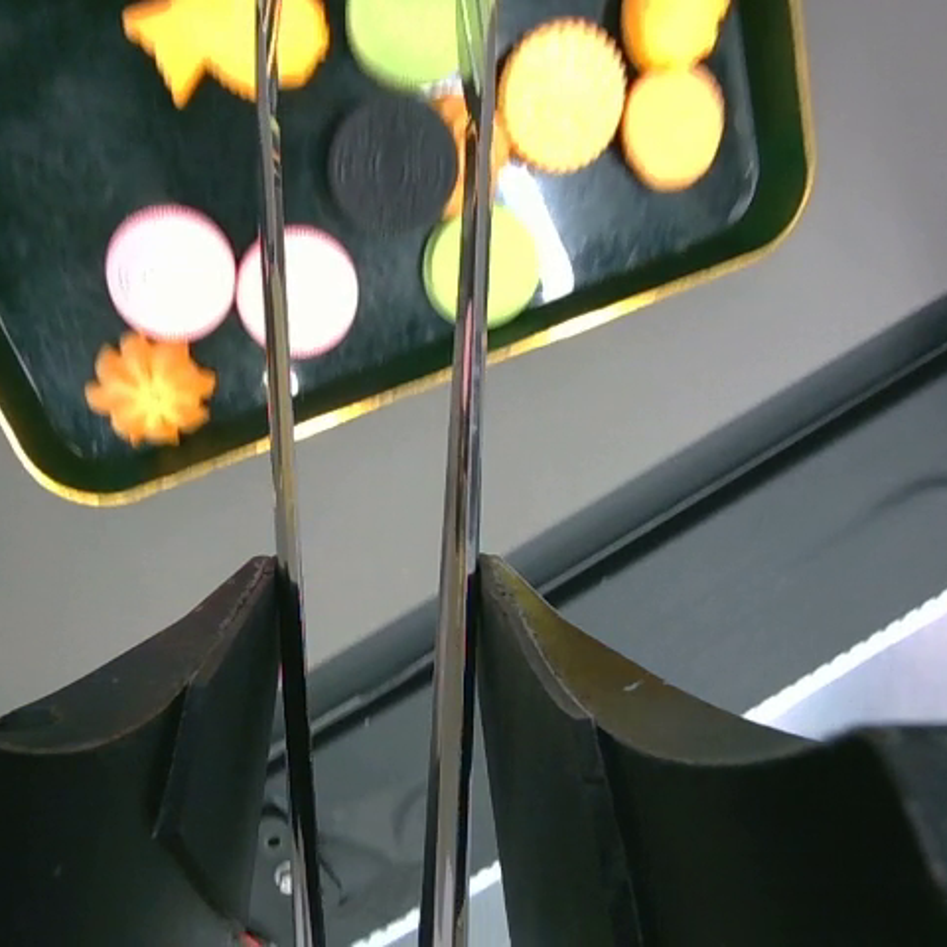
Which way could the orange cookie located at column 561, row 97 slide in the image and risk hitting the dark round cookie located at column 393, row 152, left or right?
Answer:
Left
As the camera sees it, on which side, right or left, is the dark round cookie located at column 393, row 152 free to be touched without a sideways swipe also catching the orange cookie located at column 561, row 97?
Answer:
Left
